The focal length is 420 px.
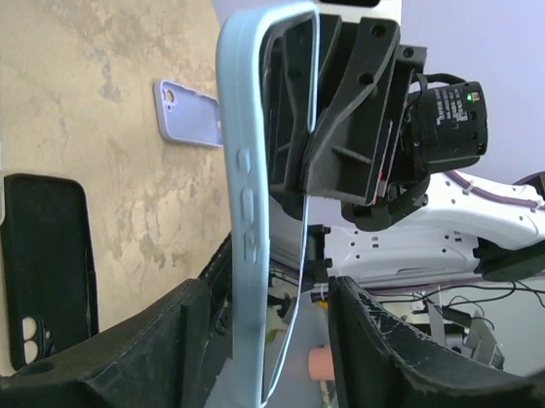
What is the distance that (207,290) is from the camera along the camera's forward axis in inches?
5.73

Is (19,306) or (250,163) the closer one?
(250,163)

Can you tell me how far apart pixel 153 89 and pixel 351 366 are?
1.597ft

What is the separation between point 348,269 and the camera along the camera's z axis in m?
0.557

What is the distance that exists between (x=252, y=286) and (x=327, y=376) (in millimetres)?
861

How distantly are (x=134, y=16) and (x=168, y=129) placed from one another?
13.8 centimetres

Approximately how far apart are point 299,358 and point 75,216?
0.594m

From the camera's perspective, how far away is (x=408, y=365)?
0.227 ft

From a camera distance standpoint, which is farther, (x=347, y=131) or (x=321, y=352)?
(x=321, y=352)

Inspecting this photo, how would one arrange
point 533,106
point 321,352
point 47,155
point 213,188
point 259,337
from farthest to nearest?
point 321,352 → point 533,106 → point 213,188 → point 47,155 → point 259,337

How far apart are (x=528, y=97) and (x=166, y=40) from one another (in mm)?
584

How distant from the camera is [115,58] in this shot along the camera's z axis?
46.6cm

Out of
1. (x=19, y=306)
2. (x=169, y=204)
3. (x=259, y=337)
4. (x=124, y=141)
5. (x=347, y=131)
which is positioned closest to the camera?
(x=259, y=337)

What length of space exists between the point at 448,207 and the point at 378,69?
22.9 cm

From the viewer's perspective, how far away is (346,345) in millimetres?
111

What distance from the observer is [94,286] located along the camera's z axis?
0.376 m

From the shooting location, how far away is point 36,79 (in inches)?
14.41

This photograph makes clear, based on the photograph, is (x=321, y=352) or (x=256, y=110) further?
(x=321, y=352)

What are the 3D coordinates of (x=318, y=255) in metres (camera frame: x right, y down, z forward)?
(0.062, 0.070, 0.560)

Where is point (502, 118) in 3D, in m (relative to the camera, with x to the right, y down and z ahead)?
(0.398, -0.148, 0.707)

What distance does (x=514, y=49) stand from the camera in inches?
25.89

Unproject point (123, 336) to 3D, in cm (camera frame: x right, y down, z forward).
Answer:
(-3.2, 2.8, 9.0)

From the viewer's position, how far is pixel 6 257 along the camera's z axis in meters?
0.312
